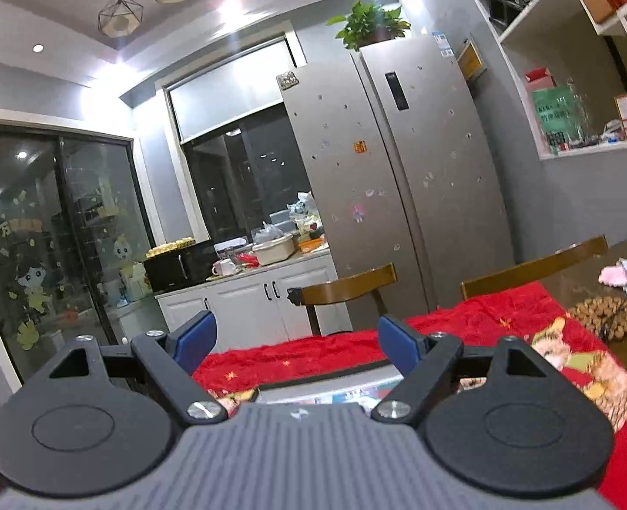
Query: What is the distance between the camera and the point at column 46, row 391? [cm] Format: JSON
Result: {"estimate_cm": 4.7}
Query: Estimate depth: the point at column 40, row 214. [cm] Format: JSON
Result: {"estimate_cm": 141.6}
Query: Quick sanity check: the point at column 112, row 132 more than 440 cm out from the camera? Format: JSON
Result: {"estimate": false}
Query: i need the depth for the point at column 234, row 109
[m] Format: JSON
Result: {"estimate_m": 2.310}
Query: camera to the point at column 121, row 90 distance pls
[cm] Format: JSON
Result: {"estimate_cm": 216.0}
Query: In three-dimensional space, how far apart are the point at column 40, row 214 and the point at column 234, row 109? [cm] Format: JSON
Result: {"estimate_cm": 163.3}
